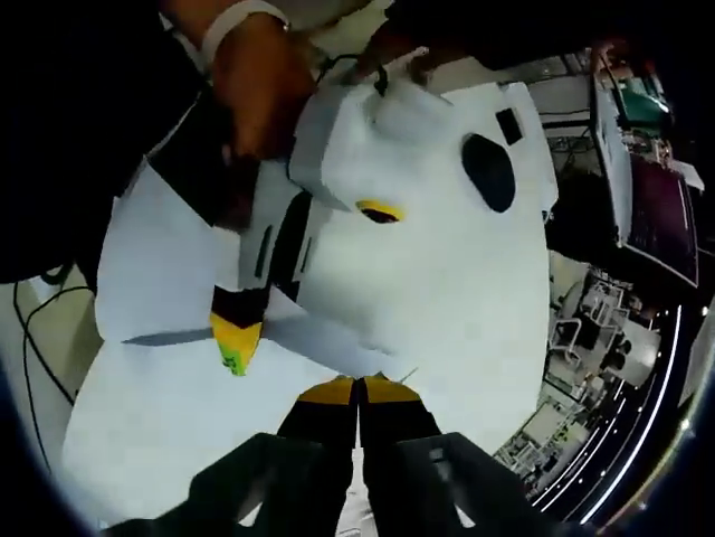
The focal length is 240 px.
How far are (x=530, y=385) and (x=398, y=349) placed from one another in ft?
1.886

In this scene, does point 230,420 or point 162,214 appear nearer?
point 162,214

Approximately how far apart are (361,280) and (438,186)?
127 millimetres

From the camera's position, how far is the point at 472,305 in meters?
0.286

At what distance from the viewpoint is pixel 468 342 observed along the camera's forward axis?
0.305 meters

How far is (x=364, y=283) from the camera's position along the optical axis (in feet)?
0.736

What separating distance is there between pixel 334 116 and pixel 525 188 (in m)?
0.336

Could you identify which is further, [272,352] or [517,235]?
[517,235]

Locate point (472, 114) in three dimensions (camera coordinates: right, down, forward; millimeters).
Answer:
(141, -194, 218)

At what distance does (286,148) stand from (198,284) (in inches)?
5.99

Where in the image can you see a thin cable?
(28, 336)

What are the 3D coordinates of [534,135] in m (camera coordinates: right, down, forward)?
(0.295, -0.227, 0.260)

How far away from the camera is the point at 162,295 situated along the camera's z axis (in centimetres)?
16.0

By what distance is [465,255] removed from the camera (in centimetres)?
26.0

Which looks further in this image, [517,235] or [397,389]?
[517,235]

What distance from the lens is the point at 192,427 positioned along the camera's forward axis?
194 mm

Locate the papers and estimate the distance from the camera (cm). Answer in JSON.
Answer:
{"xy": [179, 414], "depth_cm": 18.5}

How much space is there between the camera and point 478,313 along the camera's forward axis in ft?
0.973

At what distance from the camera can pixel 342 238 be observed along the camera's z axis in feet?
0.678
